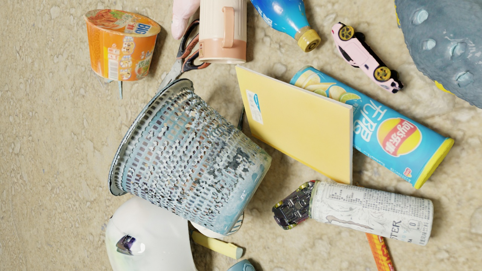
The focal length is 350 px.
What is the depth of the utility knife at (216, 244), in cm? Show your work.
Edge pixels: (189, 233), (242, 254)
Real span parallel to the image plane ≈ 11.7 cm
Span in pixels = √((242 − 189)² + (254 − 233)²) = 57 px
Depth = focal length × real span / span in pixels = 350 × 11.7 / 57 = 71.8 cm
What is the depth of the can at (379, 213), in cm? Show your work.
Edge pixels: (311, 199), (432, 224)
Real span parallel to the image plane ≈ 16.3 cm
Span in pixels = √((432 − 311)² + (224 − 199)²) = 124 px
Depth = focal length × real span / span in pixels = 350 × 16.3 / 124 = 46.0 cm
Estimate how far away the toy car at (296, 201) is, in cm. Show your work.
Edge pixels: (273, 212), (315, 181)
Real span parallel to the image plane ≈ 8.5 cm
Span in pixels = √((315 − 273)² + (212 − 181)²) = 52 px
Depth = focal length × real span / span in pixels = 350 × 8.5 / 52 = 57.2 cm
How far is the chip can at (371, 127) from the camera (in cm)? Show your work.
Edge pixels: (290, 83), (442, 161)
Real span parallel to the image plane ≈ 22.7 cm
Span in pixels = √((442 − 290)² + (161 − 83)²) = 171 px
Depth = focal length × real span / span in pixels = 350 × 22.7 / 171 = 46.5 cm
